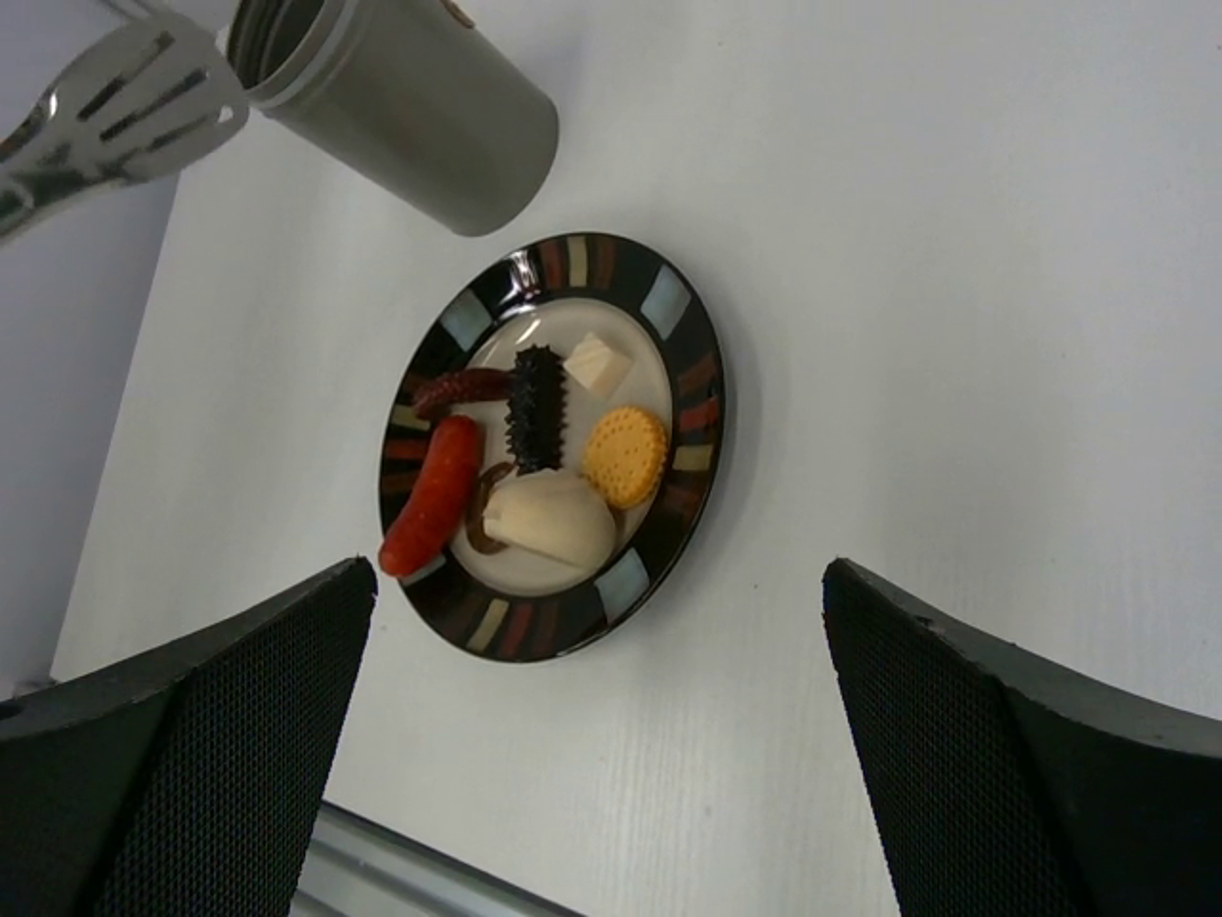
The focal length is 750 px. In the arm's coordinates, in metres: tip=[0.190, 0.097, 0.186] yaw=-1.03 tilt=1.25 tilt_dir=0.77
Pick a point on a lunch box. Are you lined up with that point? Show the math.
Lunch box: pixel (413, 115)
Where the gripper would land, going straight down: (861, 633)
Gap right in the image ~ -0.179 m
Gap up in the image ~ 0.269 m
Image right, in the arm's axes = (cos(yaw), sin(yaw)) = (cos(-1.03), sin(-1.03)) = (0.515, -0.857)
Image up, in the arm's axes = (-sin(yaw), cos(yaw)) = (0.857, 0.515)
Move = gap right * image right + gap up * image up = -0.179 * (0.515, -0.857) + 0.269 * (0.857, 0.515) = (0.138, 0.292) m
Target = tip + move = (0.190, 0.097) + (0.138, 0.292) = (0.328, 0.389) m
Distance to move = sqrt(0.138**2 + 0.292**2) = 0.323 m
Lined up (within 0.02 m)? 0.323 >= 0.02, so no
